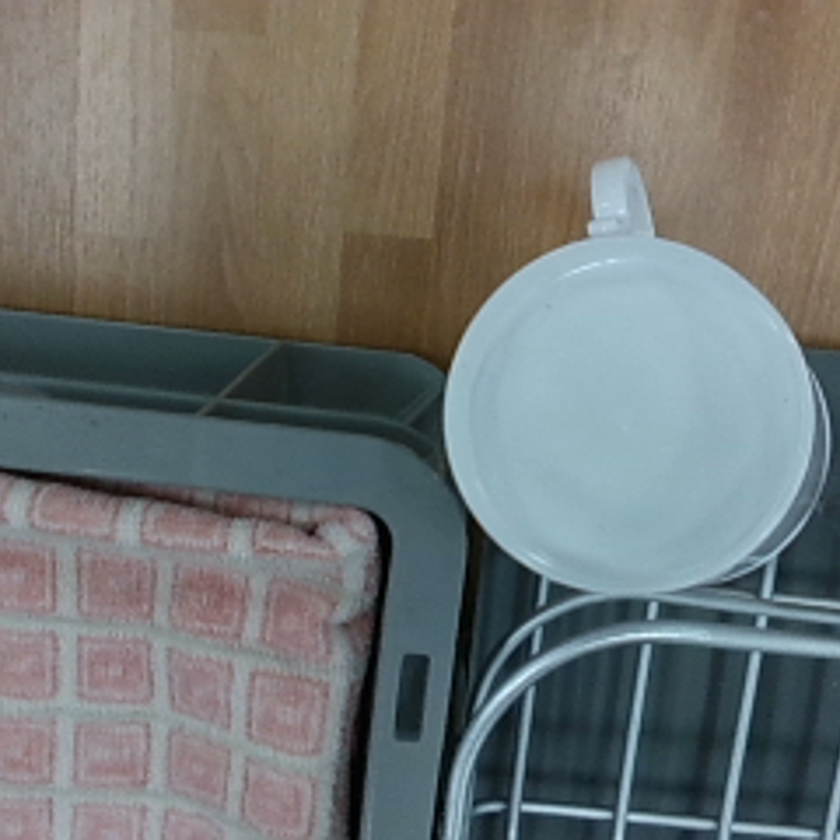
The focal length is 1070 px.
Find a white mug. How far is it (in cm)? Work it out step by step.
Pixel: (638, 428)
Opposite edges: (500, 541), (756, 292)
Apparent size = sqrt((756 - 500)^2 + (541 - 292)^2) = 357 px
Actual size ≈ 6.4 cm
Distance from the camera = focal length * actual size / apparent size = 1070 * 6.4 / 357 = 19.2 cm
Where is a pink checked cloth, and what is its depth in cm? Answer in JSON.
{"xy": [103, 666], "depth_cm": 25.3}
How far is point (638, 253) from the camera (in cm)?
19.5
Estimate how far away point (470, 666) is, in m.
0.321
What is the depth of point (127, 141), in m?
0.320
